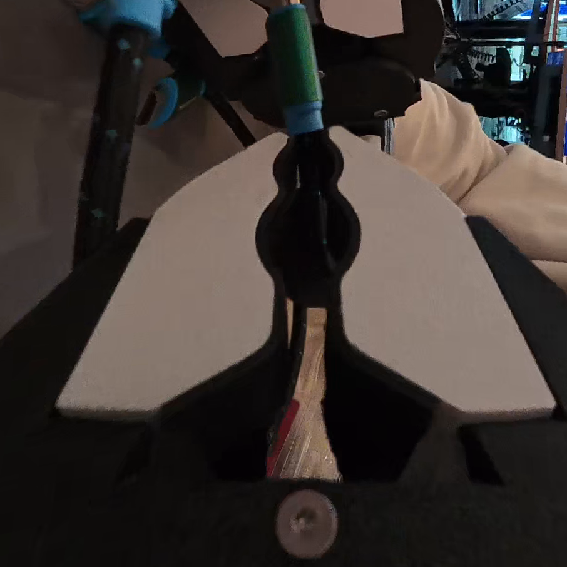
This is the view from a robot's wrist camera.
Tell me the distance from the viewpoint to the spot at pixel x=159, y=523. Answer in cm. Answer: approximately 5.6 centimetres
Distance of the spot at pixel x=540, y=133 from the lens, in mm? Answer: approximately 2084 millimetres
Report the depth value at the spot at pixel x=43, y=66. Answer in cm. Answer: approximately 16.4 centimetres
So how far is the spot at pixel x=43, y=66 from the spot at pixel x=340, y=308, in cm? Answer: approximately 14.6 centimetres
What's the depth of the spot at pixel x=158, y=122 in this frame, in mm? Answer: approximately 208 millimetres
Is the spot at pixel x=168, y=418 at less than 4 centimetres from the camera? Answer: no
